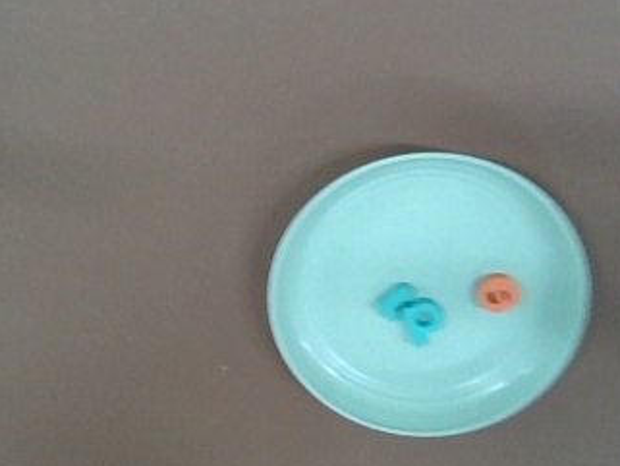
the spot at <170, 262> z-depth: 50 cm
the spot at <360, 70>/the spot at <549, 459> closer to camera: the spot at <360, 70>
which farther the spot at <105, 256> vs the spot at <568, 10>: the spot at <105, 256>
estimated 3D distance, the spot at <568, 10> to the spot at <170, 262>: 29 cm
